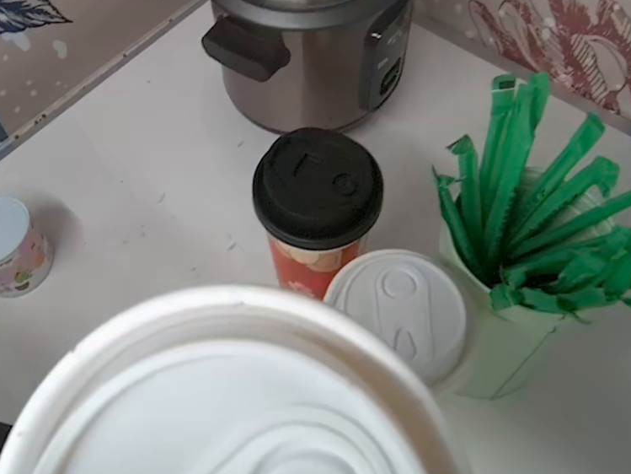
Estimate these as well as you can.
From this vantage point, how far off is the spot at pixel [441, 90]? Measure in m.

Its depth is about 0.671m.

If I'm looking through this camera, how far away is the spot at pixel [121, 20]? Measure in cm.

About 74.0cm from the camera.

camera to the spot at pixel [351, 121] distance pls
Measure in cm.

59.5cm, roughly.

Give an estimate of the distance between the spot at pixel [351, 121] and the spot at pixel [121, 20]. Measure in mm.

Around 370mm.

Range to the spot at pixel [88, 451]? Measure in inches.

3.6in.

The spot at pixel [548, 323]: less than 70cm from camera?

Yes.

